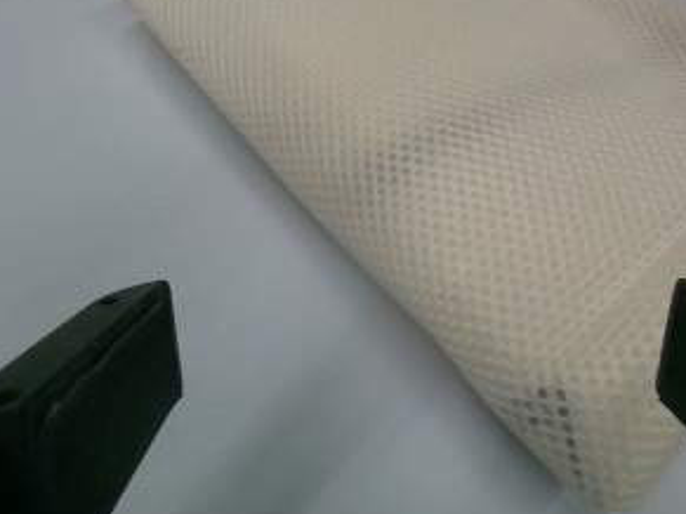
Which is the more faraway one, the point at column 109, row 340 or the point at column 210, row 88? -> the point at column 210, row 88
Which is the more faraway one, the point at column 654, row 203 or the point at column 489, row 359? -> the point at column 654, row 203
Which is the more faraway one, the point at column 302, row 192 or the point at column 437, row 451? -> the point at column 302, row 192
Give me the direct distance from the point at column 489, row 359 to the point at column 654, row 203. Measure in centimeters. A rough figure will do. -> approx. 9 cm
Can you tell how far the point at column 319, row 482 is from the camera? Measure in centimeters. A rough figure will do. -> approx. 14 cm
